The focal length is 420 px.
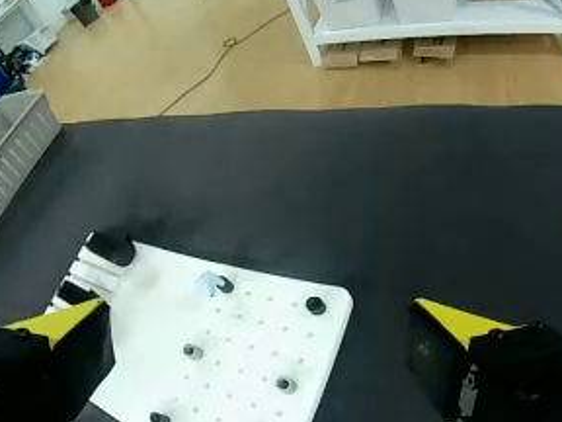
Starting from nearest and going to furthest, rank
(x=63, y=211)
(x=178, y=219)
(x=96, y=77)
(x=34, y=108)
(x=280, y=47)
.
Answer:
1. (x=178, y=219)
2. (x=63, y=211)
3. (x=34, y=108)
4. (x=280, y=47)
5. (x=96, y=77)

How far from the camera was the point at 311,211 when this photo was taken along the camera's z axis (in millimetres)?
351

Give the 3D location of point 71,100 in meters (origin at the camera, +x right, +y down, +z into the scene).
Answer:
(-1.503, -0.756, 2.606)

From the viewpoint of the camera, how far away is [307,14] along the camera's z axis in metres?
1.63

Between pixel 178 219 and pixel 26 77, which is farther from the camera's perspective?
pixel 26 77

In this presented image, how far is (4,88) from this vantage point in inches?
123.19

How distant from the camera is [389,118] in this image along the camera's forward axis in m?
0.38

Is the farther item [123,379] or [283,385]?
[123,379]

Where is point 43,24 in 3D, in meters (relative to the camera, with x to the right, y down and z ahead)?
(-2.656, -2.003, 3.702)

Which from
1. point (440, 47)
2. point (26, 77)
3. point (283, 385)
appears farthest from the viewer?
point (26, 77)

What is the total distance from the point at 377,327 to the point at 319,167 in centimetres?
16.4

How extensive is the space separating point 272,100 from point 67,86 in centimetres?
198.9

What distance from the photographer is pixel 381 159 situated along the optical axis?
356mm

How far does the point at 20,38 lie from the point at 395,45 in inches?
154.29

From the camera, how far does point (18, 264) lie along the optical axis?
0.46m

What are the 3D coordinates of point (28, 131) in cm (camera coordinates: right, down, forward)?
(-41.9, -12.0, 58.4)

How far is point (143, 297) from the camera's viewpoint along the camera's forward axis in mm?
353

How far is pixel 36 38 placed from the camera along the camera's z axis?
3541 mm

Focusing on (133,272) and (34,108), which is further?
(34,108)

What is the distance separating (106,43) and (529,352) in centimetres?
363.0

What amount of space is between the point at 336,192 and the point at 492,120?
0.521 feet

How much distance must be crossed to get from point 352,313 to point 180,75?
219.1 centimetres

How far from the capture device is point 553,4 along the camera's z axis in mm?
1228
